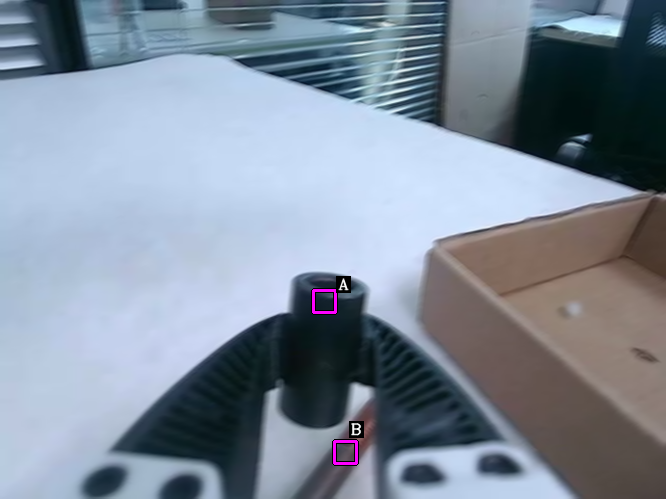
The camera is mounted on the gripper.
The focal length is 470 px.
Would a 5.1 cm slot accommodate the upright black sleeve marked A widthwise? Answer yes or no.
yes
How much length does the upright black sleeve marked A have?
roughly 4.1 cm
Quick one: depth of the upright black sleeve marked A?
roughly 11.3 cm
